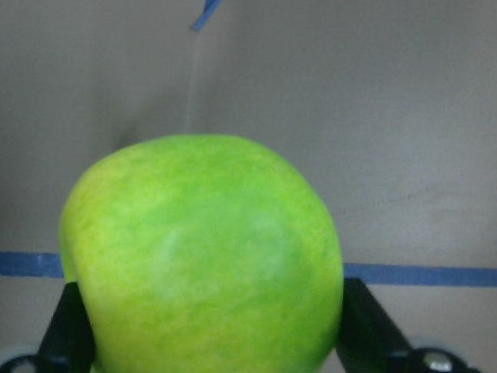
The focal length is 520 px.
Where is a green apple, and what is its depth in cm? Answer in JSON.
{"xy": [198, 246], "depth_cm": 14.8}
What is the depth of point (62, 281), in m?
0.21
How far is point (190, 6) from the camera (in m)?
0.20
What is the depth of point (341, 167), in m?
0.23
